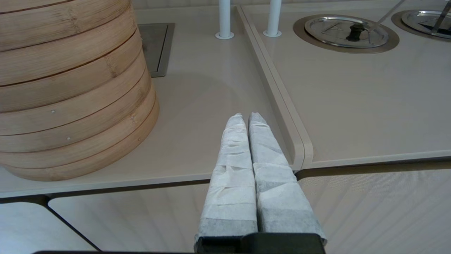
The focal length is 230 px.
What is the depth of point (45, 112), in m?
0.245
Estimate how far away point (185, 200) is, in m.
0.331
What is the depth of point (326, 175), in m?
0.308
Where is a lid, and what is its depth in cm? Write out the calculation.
Location: (340, 30)
Edges: (304, 26), (388, 36)
Span in pixels = √((388 − 304)² + (36 − 26)²) = 85 px
Actual span ≈ 19.9 cm
Distance = focal length × actual span / span in pixels = 230 × 19.9 / 85 = 53.8 cm
